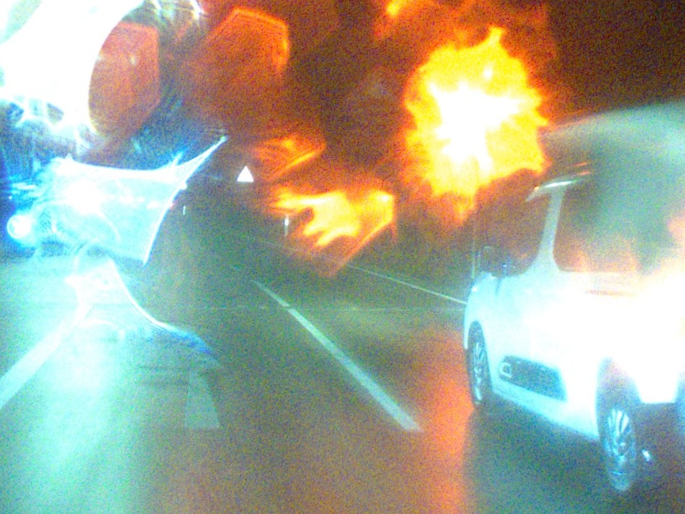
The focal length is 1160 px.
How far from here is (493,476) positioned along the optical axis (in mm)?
6873

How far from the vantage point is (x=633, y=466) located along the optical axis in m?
6.24

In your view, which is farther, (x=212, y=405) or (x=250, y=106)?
(x=250, y=106)

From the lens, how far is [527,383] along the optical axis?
26.5 feet

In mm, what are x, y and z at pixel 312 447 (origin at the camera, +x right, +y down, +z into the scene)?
(-197, 1177, 7555)

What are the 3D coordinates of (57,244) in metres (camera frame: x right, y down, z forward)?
(-8.14, -0.35, 32.62)

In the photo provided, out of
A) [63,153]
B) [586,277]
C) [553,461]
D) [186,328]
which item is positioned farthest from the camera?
[63,153]

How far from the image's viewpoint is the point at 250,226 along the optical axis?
5964 centimetres

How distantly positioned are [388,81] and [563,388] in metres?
39.2

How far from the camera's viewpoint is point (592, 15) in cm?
2715

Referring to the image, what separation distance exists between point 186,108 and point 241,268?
838 centimetres

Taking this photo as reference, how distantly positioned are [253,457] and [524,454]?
5.58 ft

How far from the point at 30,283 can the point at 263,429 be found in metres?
25.7

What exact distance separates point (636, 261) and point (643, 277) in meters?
0.20

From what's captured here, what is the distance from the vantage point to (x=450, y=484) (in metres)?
6.70

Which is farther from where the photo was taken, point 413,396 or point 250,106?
point 250,106

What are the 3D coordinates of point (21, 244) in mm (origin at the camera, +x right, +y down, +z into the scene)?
(-9120, -340, 32330)

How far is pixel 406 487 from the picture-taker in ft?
21.4

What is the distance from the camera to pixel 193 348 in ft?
39.9

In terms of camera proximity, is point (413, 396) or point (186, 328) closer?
point (413, 396)

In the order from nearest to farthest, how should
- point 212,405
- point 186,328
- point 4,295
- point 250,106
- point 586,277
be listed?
point 586,277
point 212,405
point 186,328
point 4,295
point 250,106

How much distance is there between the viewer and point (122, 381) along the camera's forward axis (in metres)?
9.92

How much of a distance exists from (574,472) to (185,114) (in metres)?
53.3
